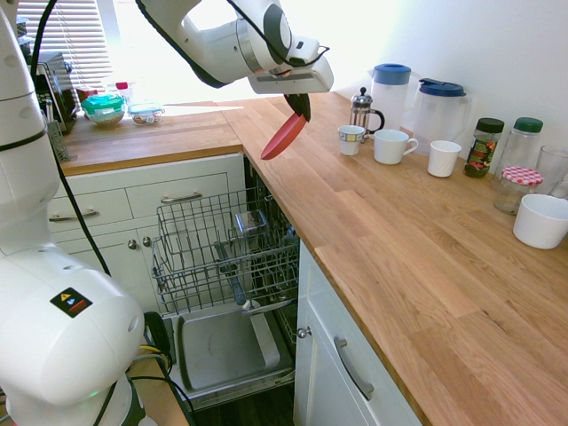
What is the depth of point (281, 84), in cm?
77.0
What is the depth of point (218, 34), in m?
0.589
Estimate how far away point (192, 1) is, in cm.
42.3
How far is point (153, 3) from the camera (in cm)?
43.2
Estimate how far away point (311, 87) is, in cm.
74.4
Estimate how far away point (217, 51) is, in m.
0.590
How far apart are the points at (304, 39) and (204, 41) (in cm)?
21.4
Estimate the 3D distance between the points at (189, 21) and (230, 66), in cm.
9.3
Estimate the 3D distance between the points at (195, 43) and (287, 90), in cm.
27.0
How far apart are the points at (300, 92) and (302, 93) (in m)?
0.011
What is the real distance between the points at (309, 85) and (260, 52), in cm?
19.3
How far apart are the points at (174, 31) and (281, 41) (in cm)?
17.7
